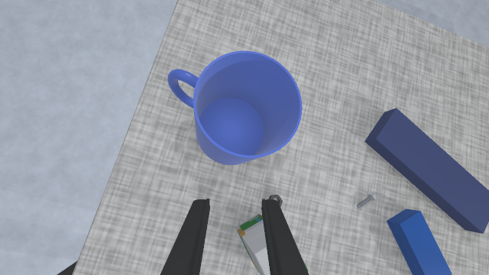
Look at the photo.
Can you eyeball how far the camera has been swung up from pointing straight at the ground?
14 degrees
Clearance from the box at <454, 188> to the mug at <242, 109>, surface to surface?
151 mm
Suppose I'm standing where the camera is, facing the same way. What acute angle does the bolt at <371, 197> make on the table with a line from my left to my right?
29 degrees
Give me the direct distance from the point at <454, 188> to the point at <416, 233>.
92 mm
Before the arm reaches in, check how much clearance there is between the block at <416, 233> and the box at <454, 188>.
37 mm
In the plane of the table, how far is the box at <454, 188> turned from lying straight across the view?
40 degrees
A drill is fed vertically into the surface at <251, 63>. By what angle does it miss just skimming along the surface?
0 degrees
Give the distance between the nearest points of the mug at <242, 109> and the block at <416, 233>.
206 mm
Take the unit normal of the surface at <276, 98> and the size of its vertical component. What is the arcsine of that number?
0 degrees
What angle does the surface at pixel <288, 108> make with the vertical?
0 degrees
